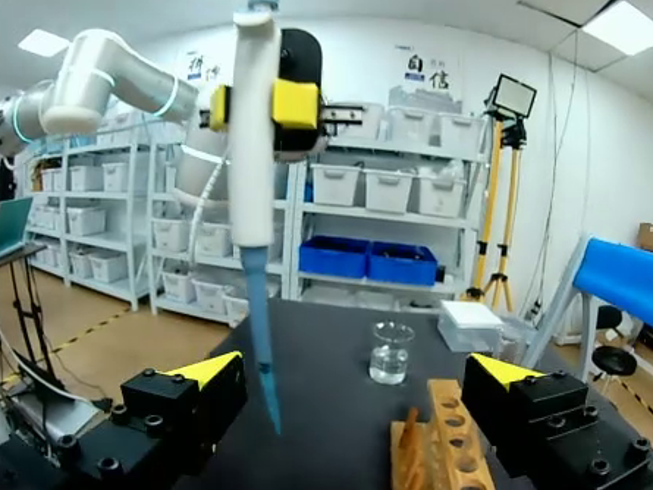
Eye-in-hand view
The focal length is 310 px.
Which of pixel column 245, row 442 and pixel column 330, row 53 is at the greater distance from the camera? pixel column 330, row 53
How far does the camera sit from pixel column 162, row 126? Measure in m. 2.0 m
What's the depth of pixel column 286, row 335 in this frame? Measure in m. 0.6 m
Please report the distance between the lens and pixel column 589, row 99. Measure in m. 1.9 m
